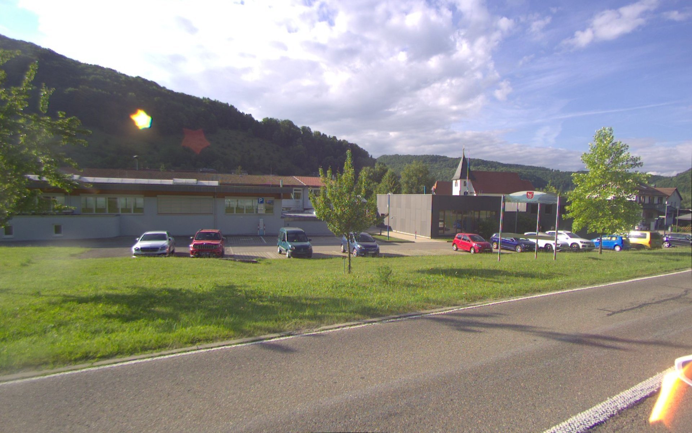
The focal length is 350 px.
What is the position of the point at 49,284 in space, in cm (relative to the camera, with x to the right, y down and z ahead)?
(-781, 164, 928)

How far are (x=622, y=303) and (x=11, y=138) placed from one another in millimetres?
13170

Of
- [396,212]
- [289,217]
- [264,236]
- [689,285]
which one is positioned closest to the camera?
[689,285]

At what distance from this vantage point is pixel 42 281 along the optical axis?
32.2ft

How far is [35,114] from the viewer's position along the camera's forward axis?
9.21 metres

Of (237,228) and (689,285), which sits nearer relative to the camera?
(689,285)

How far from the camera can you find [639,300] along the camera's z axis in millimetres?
6627

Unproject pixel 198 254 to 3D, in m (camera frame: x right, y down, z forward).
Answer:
(-8.55, 1.92, 20.23)

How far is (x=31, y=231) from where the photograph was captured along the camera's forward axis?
1129 inches

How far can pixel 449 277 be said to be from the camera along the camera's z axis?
34.4 feet

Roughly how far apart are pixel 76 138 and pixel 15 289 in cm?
402

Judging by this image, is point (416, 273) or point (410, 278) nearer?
point (410, 278)

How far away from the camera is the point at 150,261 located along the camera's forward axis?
48.0 ft

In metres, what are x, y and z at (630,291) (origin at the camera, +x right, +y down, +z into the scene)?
(6.08, 1.50, 7.66)

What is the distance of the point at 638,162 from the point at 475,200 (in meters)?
21.7

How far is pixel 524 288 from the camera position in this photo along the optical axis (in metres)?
7.86

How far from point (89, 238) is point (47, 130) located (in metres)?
23.9

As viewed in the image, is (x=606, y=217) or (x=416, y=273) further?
(x=606, y=217)

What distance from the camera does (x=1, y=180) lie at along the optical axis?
8.03 metres

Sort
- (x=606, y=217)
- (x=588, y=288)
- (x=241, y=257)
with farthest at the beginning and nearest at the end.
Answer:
1. (x=606, y=217)
2. (x=241, y=257)
3. (x=588, y=288)

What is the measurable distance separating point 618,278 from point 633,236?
33.6 m

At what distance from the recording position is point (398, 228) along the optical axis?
1919 inches

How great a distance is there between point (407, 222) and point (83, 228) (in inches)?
1346
